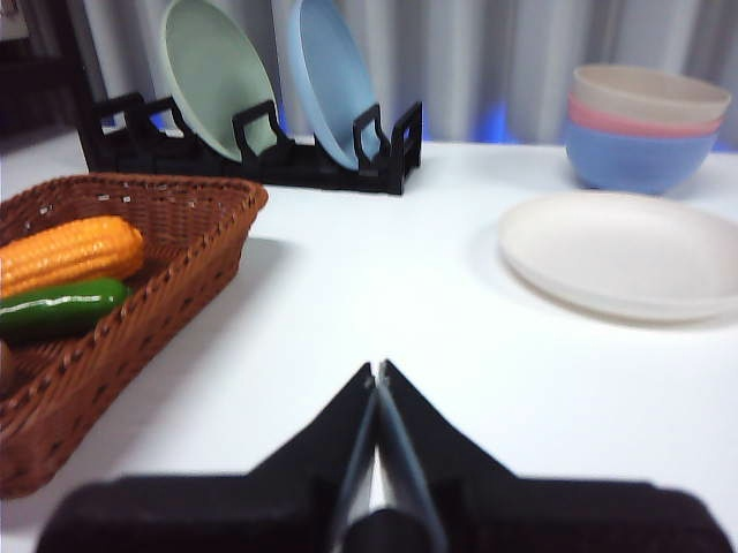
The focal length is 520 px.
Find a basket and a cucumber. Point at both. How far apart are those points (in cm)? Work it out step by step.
Basket: pixel (174, 289), depth ~ 29.7 cm
Cucumber: pixel (58, 309), depth ~ 31.5 cm
Gap across the image ~ 7.8 cm
Depth gap = 31.5 - 29.7 = 1.8 cm
Total distance = sqrt(gap across the image**2 + depth gap**2) = sqrt(7.8**2 + 1.8**2) = 8.0 cm
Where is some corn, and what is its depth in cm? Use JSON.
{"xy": [69, 255], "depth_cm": 34.4}
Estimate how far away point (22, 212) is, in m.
0.406
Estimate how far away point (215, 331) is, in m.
0.364
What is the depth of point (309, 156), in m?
0.679
